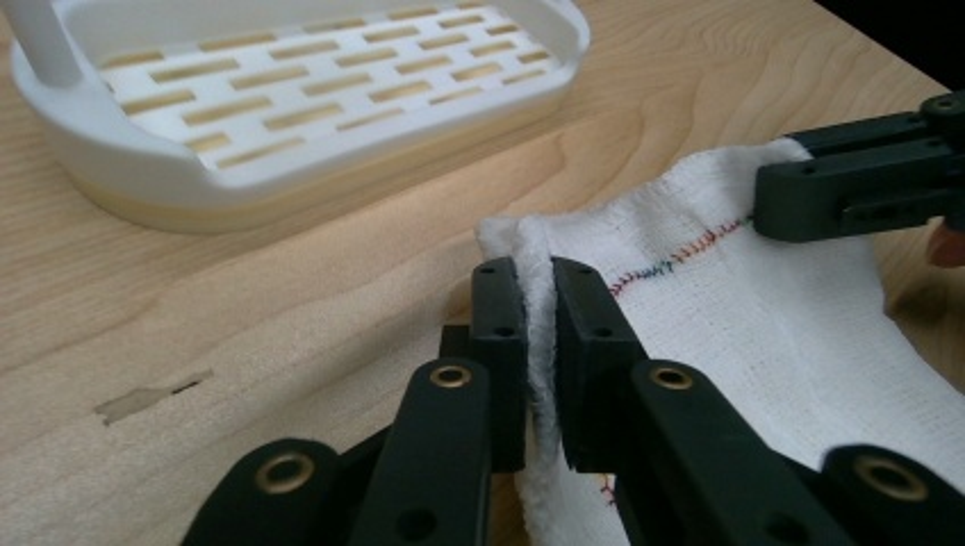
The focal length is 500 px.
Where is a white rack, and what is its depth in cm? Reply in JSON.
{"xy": [297, 92], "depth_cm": 13.8}
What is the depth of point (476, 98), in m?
0.154
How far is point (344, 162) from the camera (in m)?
0.128
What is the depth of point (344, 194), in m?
0.137
